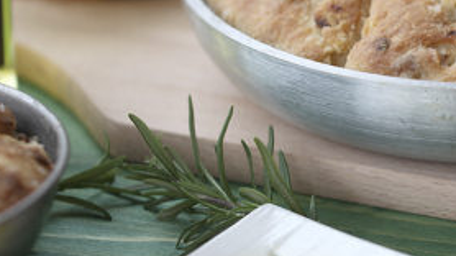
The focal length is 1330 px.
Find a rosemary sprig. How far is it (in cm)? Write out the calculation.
Position in the image: (191, 186)
Endpoints: (59, 182), (315, 202)
Size in pixels = √((315 - 59)² + (202 - 182)²) = 257 px
Actual size ≈ 8.9 cm
Distance from the camera = focal length · actual size / size in pixels = 1330 · 8.9 / 257 = 46.1 cm
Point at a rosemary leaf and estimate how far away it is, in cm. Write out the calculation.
Position in the image: (222, 156)
Endpoints: (225, 192), (232, 107)
Size in pixels = √((232 - 225)² + (192 - 107)²) = 85 px
Actual size ≈ 3.0 cm
Distance from the camera = focal length · actual size / size in pixels = 1330 · 3.0 / 85 = 46.9 cm
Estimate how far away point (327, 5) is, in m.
0.49
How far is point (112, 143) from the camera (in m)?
0.51
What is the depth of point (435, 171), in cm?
46.9
